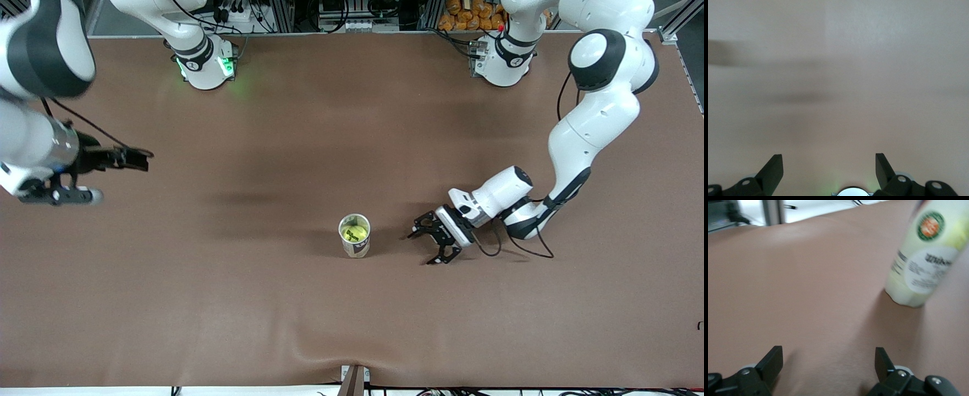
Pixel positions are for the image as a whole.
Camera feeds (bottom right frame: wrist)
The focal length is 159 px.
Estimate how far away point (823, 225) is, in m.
0.464
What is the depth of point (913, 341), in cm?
19.9
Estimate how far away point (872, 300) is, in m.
0.247
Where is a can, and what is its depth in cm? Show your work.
Pixel: (924, 261)
Edges: (904, 239), (954, 260)
Size in the image = sqrt((954 - 904)**2 + (260 - 239)**2) = 54 px
True size ~ 6.5 cm
Depth = focal length * true size / size in the image = 159 * 6.5 / 54 = 19.1 cm
